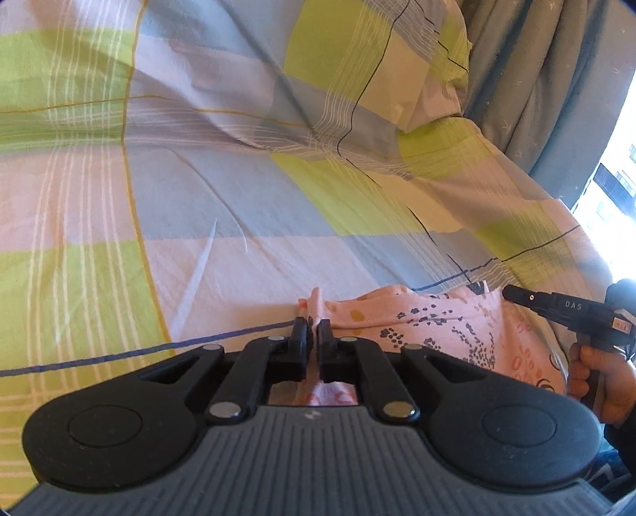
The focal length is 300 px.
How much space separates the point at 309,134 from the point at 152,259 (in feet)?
0.987

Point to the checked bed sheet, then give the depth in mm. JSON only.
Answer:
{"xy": [239, 199], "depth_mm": 239}

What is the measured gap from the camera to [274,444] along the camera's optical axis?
4.9cm

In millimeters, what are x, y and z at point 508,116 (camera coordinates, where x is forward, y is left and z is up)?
(490, -412, 293)

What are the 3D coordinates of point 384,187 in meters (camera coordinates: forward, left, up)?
(0.428, -0.102, 0.099)

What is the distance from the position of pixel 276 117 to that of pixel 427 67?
13.04 inches

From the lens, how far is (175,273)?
15.7 centimetres

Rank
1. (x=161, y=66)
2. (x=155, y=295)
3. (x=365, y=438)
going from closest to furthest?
(x=365, y=438), (x=155, y=295), (x=161, y=66)

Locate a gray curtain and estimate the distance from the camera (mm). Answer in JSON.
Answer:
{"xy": [537, 79], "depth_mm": 427}

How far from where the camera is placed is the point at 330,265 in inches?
9.07

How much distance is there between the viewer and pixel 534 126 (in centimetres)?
46.6

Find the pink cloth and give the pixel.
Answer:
(429, 324)

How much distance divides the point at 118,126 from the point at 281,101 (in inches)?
7.25

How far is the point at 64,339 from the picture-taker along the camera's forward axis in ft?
0.317

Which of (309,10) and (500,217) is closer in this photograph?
(309,10)

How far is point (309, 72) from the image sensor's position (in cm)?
31.2

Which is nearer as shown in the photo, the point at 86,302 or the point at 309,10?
the point at 86,302

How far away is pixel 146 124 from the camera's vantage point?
0.226 metres

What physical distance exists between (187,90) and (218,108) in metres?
0.043

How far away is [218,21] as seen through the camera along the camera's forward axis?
0.636 feet
